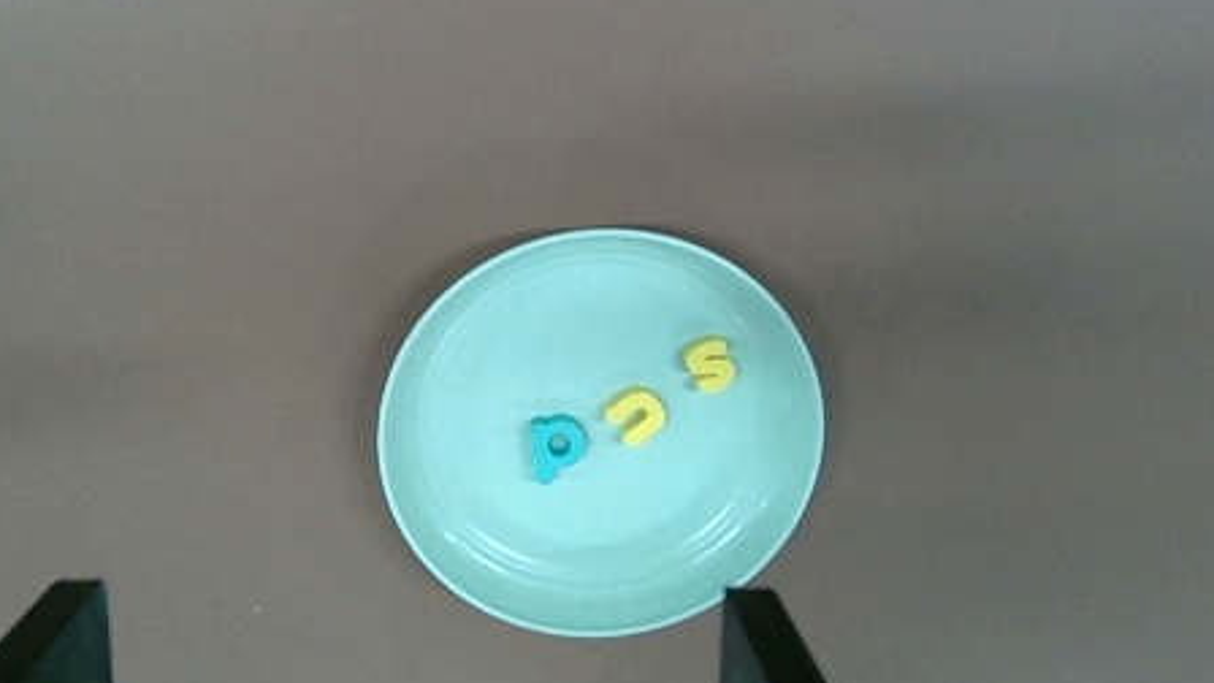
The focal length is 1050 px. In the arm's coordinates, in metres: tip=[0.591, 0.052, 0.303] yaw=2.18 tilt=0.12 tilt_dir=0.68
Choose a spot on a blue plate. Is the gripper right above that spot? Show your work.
Blue plate: at (570, 529)
Spot straight below the gripper: (455, 206)
Error right in the picture ≈ 0.051 m
Error up in the picture ≈ -0.158 m
Picture right, in the arm's axes = (cos(yaw), sin(yaw)) = (cos(2.18), sin(2.18)) = (-0.572, 0.820)
Picture up, in the arm's axes = (-sin(yaw), cos(yaw)) = (-0.820, -0.572)
Move = error right × picture right + error up × picture up = 0.051 × (-0.572, 0.820) + (-0.158) × (-0.820, -0.572) = (0.100, 0.132) m
Target = tip + move = (0.591, 0.052) + (0.100, 0.132) = (0.691, 0.184) m
Length of the move = √(0.100² + 0.132²) = 0.166 m
Lined up (within 0.02 m)? 0.166 ≥ 0.02, so no
